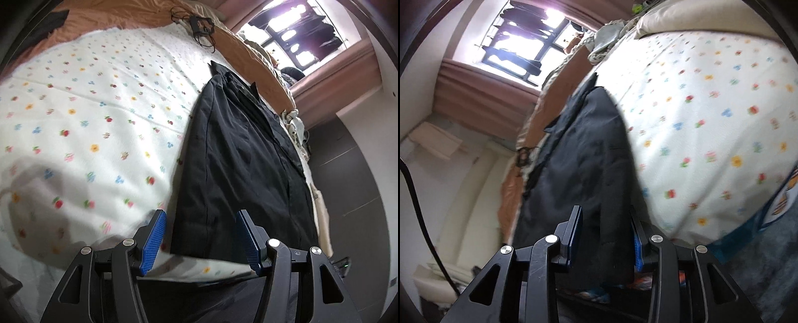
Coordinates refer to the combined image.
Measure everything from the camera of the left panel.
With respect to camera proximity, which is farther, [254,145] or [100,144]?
[254,145]

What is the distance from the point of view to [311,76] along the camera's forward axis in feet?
3.643

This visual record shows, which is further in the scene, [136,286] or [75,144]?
[75,144]

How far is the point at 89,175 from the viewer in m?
0.087

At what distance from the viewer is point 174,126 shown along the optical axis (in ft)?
0.563

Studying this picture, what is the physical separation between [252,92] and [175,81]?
18.49 inches

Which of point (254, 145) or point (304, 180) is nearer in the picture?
point (254, 145)

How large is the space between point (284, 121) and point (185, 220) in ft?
3.292

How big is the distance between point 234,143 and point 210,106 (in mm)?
68

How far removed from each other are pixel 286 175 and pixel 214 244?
0.305 m

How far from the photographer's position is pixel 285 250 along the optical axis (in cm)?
6.4

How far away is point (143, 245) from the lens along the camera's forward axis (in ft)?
0.234

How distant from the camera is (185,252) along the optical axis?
10.5cm

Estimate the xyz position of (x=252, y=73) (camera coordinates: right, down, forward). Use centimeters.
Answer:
(30.8, -58.1, 71.7)

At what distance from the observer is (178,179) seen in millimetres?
142

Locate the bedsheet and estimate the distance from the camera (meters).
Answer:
[87,124], 0.099 meters

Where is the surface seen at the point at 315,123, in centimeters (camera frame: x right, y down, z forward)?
(162.5, -69.1, 162.7)

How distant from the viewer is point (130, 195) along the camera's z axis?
4.11 inches
